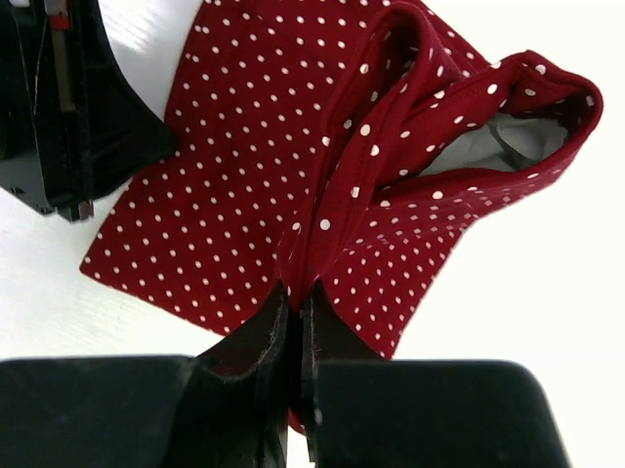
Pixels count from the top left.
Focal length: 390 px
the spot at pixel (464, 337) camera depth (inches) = 12
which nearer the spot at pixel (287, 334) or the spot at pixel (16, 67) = spot at pixel (287, 334)
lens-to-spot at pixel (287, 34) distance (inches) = 9
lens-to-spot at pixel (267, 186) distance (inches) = 10
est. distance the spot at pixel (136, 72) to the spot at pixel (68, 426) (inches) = 10
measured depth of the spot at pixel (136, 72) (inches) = 9
